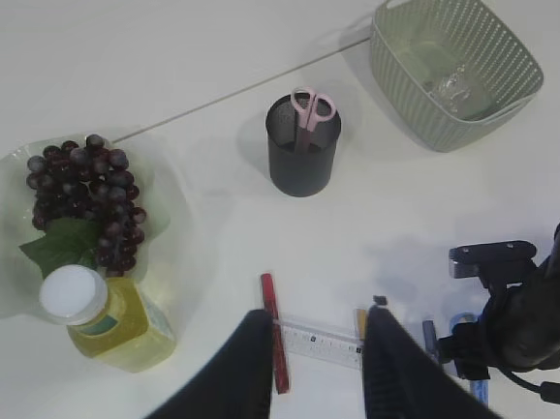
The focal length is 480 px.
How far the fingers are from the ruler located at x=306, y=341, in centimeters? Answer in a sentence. Measured from the fingertips, the ruler located at x=306, y=341 is 41.9cm away.
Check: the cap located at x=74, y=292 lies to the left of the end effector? yes
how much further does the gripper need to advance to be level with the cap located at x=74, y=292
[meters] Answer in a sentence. The fingertips would come level with the cap located at x=74, y=292 after a forward move of 0.189m.
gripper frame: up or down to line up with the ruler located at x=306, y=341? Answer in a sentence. In the end effector's frame, pointing straight at the ruler located at x=306, y=341 requires the gripper to move down.
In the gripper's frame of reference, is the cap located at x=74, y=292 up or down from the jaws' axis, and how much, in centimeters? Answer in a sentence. The gripper's vertical error to the cap located at x=74, y=292, expressed in its own frame, is 9.6cm down.
